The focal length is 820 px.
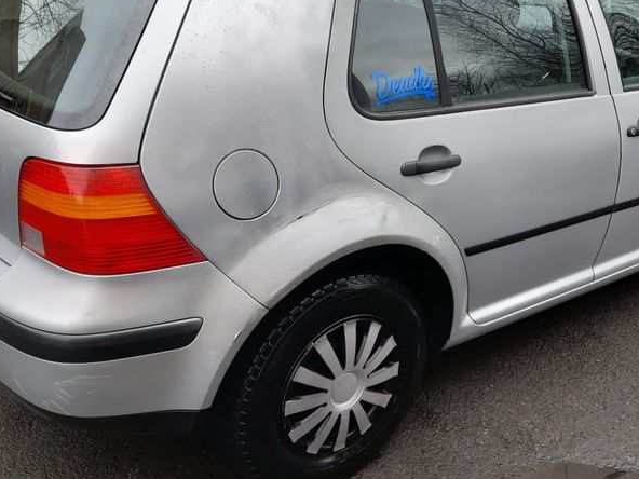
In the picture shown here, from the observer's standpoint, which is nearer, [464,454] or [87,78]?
[87,78]

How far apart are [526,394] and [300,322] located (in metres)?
1.18

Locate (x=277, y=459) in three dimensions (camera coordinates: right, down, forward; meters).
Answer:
(-0.11, 0.62, 2.34)

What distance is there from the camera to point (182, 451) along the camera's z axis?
2688mm

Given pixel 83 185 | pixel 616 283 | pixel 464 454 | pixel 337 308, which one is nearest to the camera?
pixel 83 185

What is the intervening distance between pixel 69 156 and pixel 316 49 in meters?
0.69

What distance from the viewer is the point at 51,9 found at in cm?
220

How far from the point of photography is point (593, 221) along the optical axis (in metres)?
2.89

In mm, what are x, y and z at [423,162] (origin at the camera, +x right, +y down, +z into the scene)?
(300, -222, 2329)

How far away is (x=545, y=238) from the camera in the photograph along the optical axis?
276cm

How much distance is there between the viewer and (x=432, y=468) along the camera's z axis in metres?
2.62

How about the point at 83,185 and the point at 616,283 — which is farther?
the point at 616,283

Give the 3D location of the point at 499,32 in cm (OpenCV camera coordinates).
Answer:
(58, -67, 258)

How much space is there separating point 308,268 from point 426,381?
1135 mm

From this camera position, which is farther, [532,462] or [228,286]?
[532,462]

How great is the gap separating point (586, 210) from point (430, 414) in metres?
0.90

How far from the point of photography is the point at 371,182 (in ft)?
7.39

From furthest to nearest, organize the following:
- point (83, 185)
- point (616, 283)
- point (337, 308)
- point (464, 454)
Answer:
point (616, 283) > point (464, 454) > point (337, 308) > point (83, 185)

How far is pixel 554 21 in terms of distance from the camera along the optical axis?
8.93 ft

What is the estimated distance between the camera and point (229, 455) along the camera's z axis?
230cm

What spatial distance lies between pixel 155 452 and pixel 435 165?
4.20 ft

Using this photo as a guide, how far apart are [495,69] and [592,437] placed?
4.18ft

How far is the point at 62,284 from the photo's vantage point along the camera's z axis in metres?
2.00
